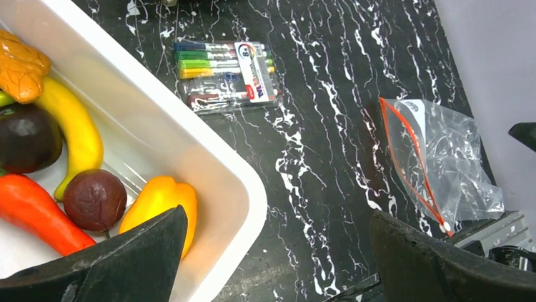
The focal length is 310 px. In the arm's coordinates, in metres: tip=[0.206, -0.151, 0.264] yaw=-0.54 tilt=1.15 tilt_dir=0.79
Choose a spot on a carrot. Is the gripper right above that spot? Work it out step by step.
Carrot: pixel (17, 200)
Going straight down, the gripper lands at: (178, 231)
Gap right in the picture ≈ -0.149 m
Gap up in the picture ≈ 0.023 m
Picture right, in the arm's axes = (cos(yaw), sin(yaw)) = (cos(-0.54), sin(-0.54)) = (0.858, -0.514)
Picture up, in the arm's axes = (-sin(yaw), cos(yaw)) = (0.514, 0.858)
Move = gap right · picture right + gap up · picture up = -0.149 · (0.858, -0.514) + 0.023 · (0.514, 0.858) = (-0.116, 0.096) m
Goal = tip + move = (0.206, -0.151) + (-0.116, 0.096) = (0.090, -0.055) m
Length of the move = √((-0.116)² + 0.096²) = 0.151 m
Lined up (within 0.02 m)? 0.151 ≥ 0.02, so no
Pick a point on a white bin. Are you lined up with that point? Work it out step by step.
White bin: pixel (158, 139)
Going straight down, the gripper lands at: (178, 231)
Gap right in the picture ≈ -0.039 m
Gap up in the picture ≈ 0.085 m
Picture right, in the arm's axes = (cos(yaw), sin(yaw)) = (cos(-0.54), sin(-0.54)) = (0.858, -0.514)
Picture up, in the arm's axes = (-sin(yaw), cos(yaw)) = (0.514, 0.858)
Move = gap right · picture right + gap up · picture up = -0.039 · (0.858, -0.514) + 0.085 · (0.514, 0.858) = (0.010, 0.093) m
Goal = tip + move = (0.206, -0.151) + (0.010, 0.093) = (0.216, -0.058) m
Length of the move = √(0.010² + 0.093²) = 0.094 m
Lined up (within 0.02 m)? 0.094 ≥ 0.02, so no
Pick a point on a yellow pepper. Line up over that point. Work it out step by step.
Yellow pepper: pixel (164, 193)
Going straight down, the gripper lands at: (178, 231)
Gap right in the picture ≈ -0.027 m
Gap up in the picture ≈ 0.035 m
Picture right, in the arm's axes = (cos(yaw), sin(yaw)) = (cos(-0.54), sin(-0.54)) = (0.858, -0.514)
Picture up, in the arm's axes = (-sin(yaw), cos(yaw)) = (0.514, 0.858)
Move = gap right · picture right + gap up · picture up = -0.027 · (0.858, -0.514) + 0.035 · (0.514, 0.858) = (-0.005, 0.044) m
Goal = tip + move = (0.206, -0.151) + (-0.005, 0.044) = (0.201, -0.107) m
Length of the move = √((-0.005)² + 0.044²) = 0.044 m
Lined up already (within 0.02 m)? 0.044 ≥ 0.02, so no
